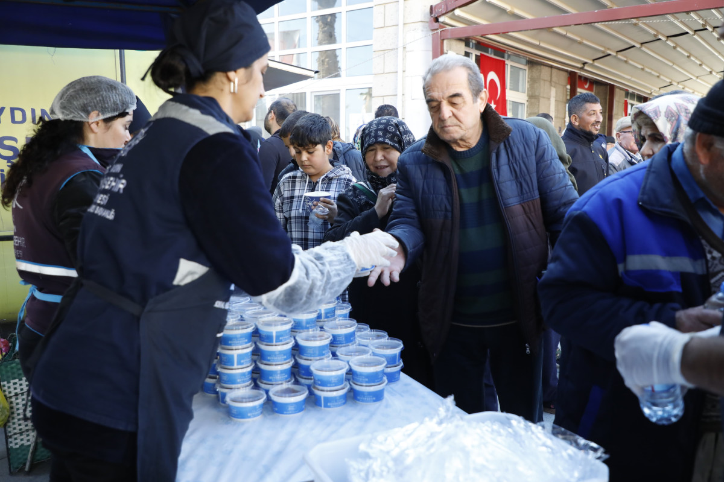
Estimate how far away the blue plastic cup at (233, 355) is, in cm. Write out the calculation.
Opposite edges: (217, 351), (253, 347)
True size ≈ 12.8 cm
Size in the image = √((253 − 217)² + (351 − 347)²) = 36 px
Focal length ≈ 520 px
Depth = focal length × true size ÷ size in the image = 520 × 12.8 ÷ 36 = 184.9 cm
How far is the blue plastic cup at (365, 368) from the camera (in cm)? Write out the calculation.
Opposite edges: (349, 364), (386, 364)
True size ≈ 13.3 cm
Size in the image = 386 − 349 = 37 px
Depth = focal length × true size ÷ size in the image = 520 × 13.3 ÷ 37 = 186.9 cm
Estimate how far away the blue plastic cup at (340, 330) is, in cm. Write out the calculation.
Opposite edges: (323, 326), (356, 326)
True size ≈ 13.8 cm
Size in the image = 356 − 323 = 33 px
Depth = focal length × true size ÷ size in the image = 520 × 13.8 ÷ 33 = 217.5 cm
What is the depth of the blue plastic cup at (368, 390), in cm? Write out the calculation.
Opposite edges: (350, 383), (387, 383)
True size ≈ 13.0 cm
Size in the image = 387 − 350 = 37 px
Depth = focal length × true size ÷ size in the image = 520 × 13.0 ÷ 37 = 182.7 cm
